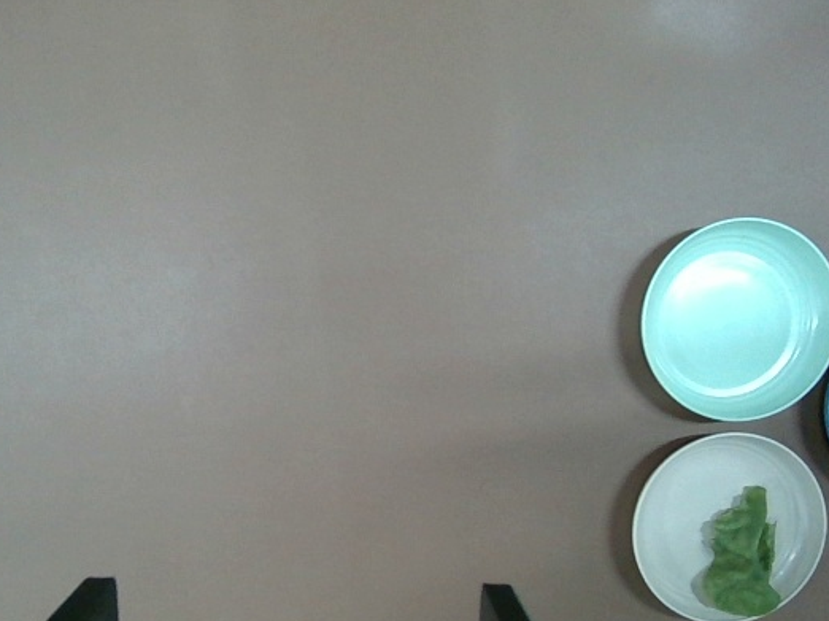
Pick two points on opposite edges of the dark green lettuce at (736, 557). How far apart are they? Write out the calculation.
True size ~ 11.7 cm
Opposite edges: (732, 498), (740, 614)
Size in pixels = sqrt((740 - 732)**2 + (614 - 498)**2) = 116 px
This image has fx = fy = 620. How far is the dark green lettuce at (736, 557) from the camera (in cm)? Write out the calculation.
Depth = focal length * true size / size in pixels = 620 * 11.7 / 116 = 62.5 cm
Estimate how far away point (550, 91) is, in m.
0.60
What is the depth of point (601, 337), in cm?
61.9
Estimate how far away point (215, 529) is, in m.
0.63
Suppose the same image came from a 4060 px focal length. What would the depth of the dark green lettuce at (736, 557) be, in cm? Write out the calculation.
Depth = focal length * true size / size in pixels = 4060 * 11.7 / 116 = 409.5 cm
